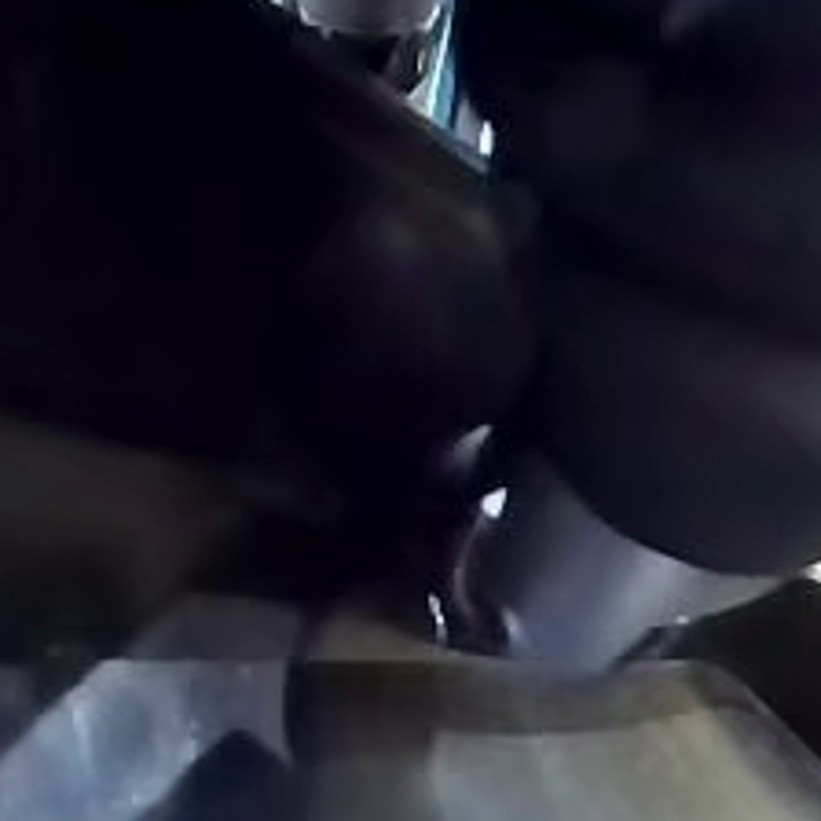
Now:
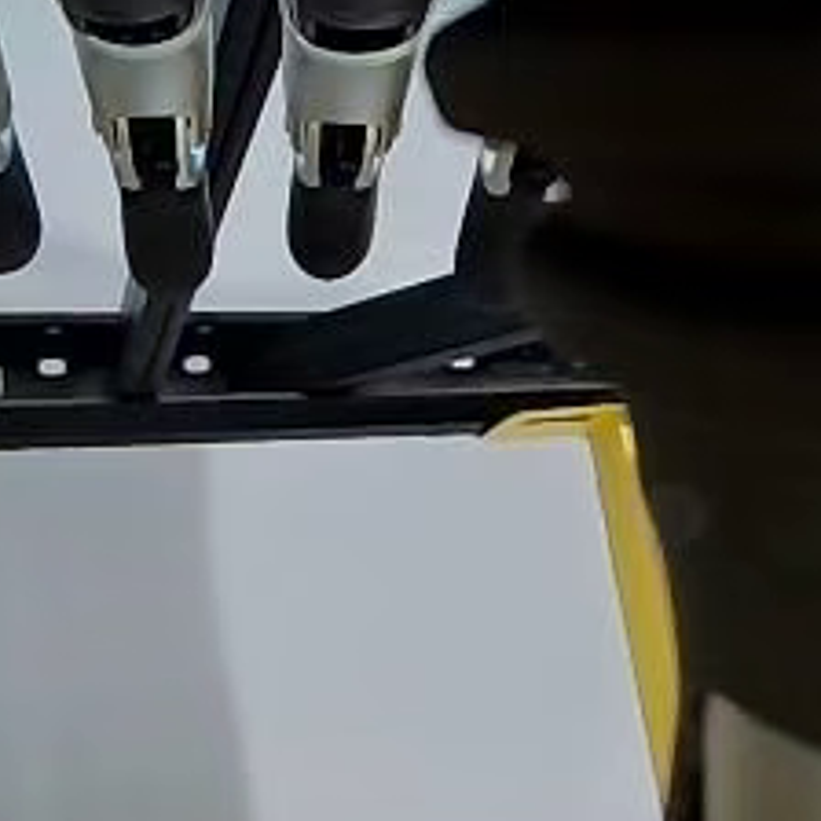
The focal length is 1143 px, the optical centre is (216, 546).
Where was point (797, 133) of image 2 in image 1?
on the gripper
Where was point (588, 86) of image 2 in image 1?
on the gripper
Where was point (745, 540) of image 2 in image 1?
on the gripper
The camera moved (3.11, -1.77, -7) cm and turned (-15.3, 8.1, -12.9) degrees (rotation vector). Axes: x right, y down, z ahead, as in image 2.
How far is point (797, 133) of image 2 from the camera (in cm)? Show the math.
In image 1: it moves with the camera, so can't triangulate
Depth ≈ 5.7 cm
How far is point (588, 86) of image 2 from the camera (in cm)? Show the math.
In image 1: it moves with the camera, so can't triangulate
Depth ≈ 6.4 cm
